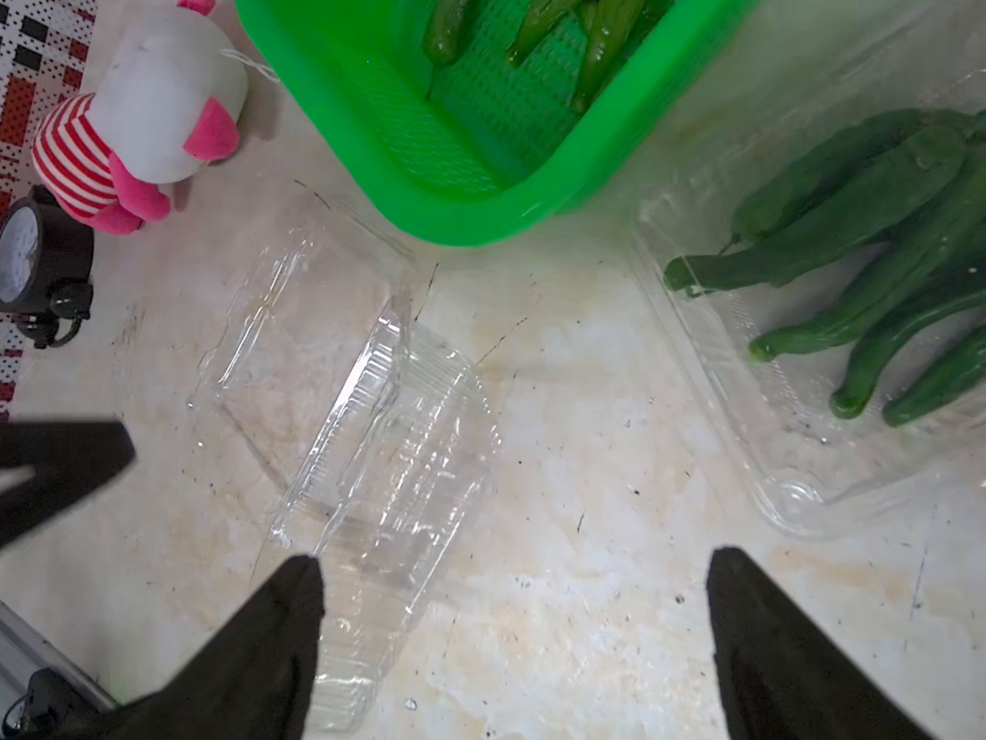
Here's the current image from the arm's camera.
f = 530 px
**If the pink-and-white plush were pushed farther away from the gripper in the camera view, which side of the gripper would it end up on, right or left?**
Left

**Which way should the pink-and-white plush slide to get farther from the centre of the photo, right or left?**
Left

